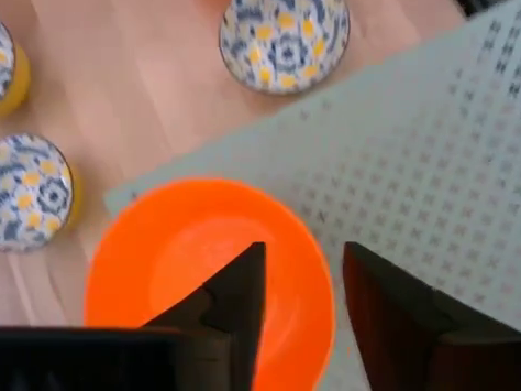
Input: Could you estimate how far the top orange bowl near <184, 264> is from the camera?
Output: Around 0.199 meters.
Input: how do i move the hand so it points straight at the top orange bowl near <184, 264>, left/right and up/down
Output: 0.054 meters to the left and 0.048 meters down, then it's aligned.
